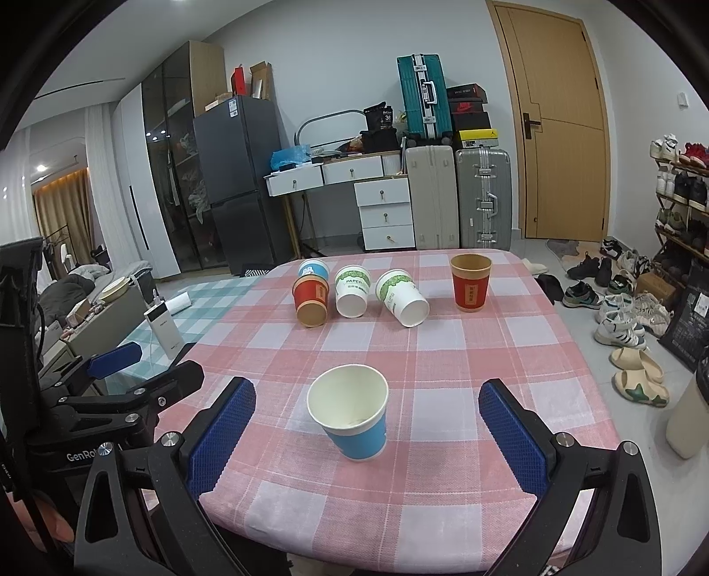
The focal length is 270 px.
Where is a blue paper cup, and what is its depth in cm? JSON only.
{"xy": [316, 266], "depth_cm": 57.3}
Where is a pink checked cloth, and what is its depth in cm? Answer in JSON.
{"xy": [442, 503], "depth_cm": 19.4}
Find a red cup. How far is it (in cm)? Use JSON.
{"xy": [464, 281], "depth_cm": 42.2}
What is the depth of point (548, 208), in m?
1.919
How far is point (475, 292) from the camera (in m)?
0.428
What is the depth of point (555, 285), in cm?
124.7
